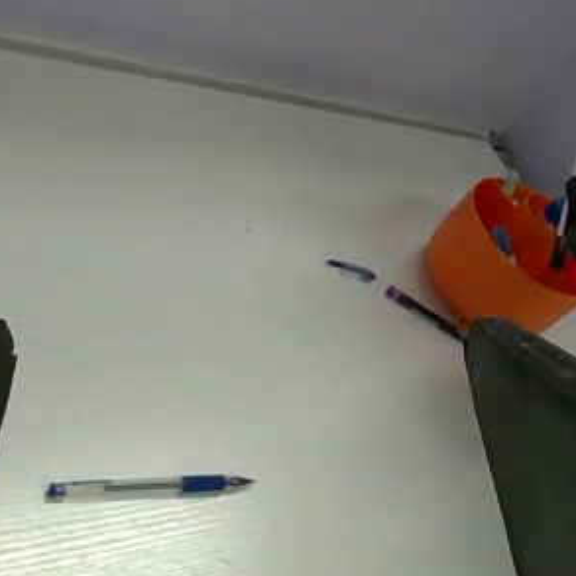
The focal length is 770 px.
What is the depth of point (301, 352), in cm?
61.6
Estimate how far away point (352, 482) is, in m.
0.556
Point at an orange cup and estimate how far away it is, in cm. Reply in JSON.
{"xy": [482, 284], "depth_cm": 71.1}
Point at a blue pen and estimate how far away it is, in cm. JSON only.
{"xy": [189, 486], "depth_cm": 48.8}
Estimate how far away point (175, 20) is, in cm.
76.3
